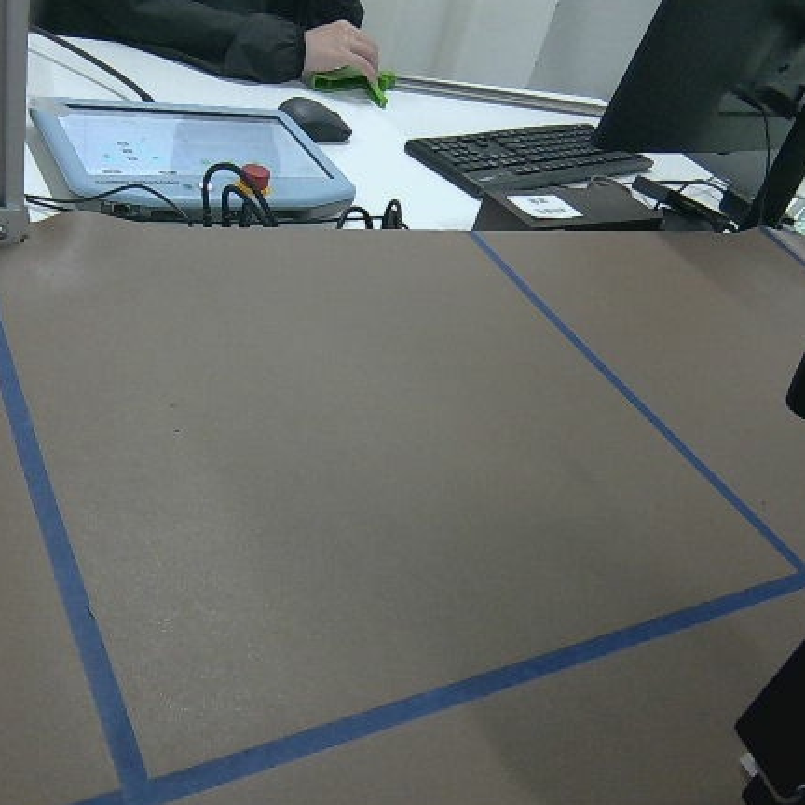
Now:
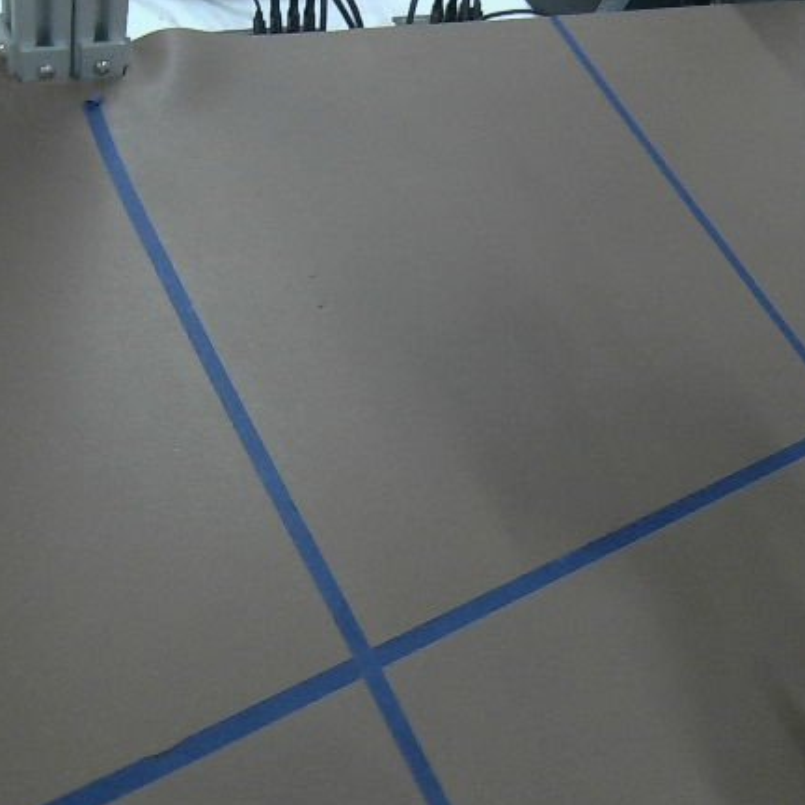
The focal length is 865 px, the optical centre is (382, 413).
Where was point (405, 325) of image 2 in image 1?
[269, 453]
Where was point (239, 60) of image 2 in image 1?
[143, 242]
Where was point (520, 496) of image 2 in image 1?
[382, 625]
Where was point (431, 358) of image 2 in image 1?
[294, 484]
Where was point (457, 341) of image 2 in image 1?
[327, 472]
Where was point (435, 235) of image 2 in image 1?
[318, 381]
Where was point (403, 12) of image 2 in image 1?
hidden
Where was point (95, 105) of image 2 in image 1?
out of view
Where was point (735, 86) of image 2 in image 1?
[658, 289]
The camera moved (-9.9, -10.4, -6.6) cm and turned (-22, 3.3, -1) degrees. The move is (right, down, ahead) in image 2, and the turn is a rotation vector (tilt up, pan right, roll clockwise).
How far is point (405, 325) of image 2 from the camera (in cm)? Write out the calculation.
Same point in image 1: (269, 453)
Lens distortion: small
Without the rotation = (269, 453) rotated by (22, -3.3, 1) degrees = (211, 105)
Shift in y = 105 - 325 = -220 px
Pixels from centre = 105 - 413 = -308 px
Depth = (focal length * move down - pixels from centre * move ahead) / shift = (865 * (-10.4) - (-308) * (-6.6)) / (-220) = (-8996 - 2032.8) / (-220) = -11028.8 / (-220) = 50.1 cm
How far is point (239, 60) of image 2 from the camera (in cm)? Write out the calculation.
Same point in image 1: (143, 242)
Lens distortion: small
Without the rotation = (143, 242) rotated by (22, -3.3, 1) degrees = (47, -167)
Shift in y = -167 - 60 = -227 px
Pixels from centre = -167 - 413 = -580 px
Depth = (focal length * move down - pixels from centre * move ahead) / shift = (865 * (-10.4) - (-580) * (-6.6)) / (-227) = (-8996 - 3828) / (-227) = -12824 / (-227) = 56.5 cm
